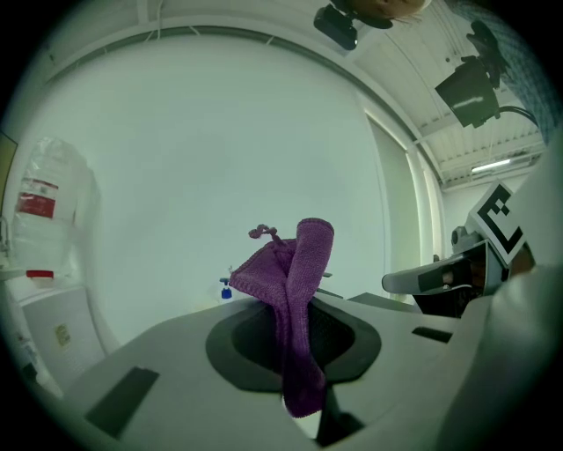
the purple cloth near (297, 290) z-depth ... 0.088m.
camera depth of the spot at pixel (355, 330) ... 0.048m.
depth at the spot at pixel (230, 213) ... 0.423m.
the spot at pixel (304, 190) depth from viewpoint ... 0.542m.
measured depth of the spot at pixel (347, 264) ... 0.603m.
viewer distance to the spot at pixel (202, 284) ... 0.367m.
